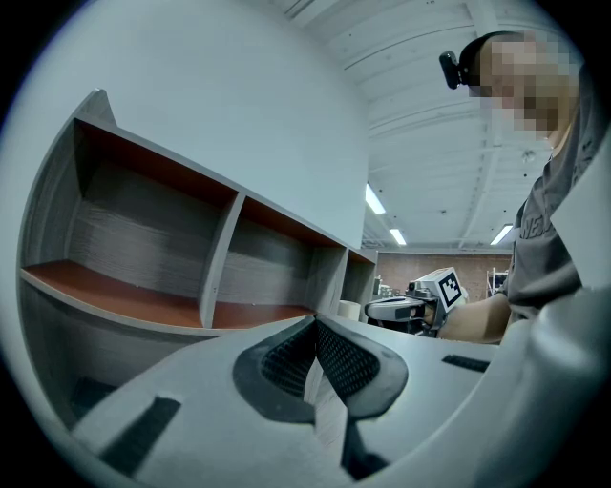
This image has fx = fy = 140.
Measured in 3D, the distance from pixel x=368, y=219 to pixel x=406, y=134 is 250.4 centimeters.
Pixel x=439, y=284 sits 20.3 centimeters from the camera.
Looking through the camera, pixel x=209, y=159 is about 26.9 centimeters away.
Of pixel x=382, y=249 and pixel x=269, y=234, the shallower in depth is pixel x=269, y=234.
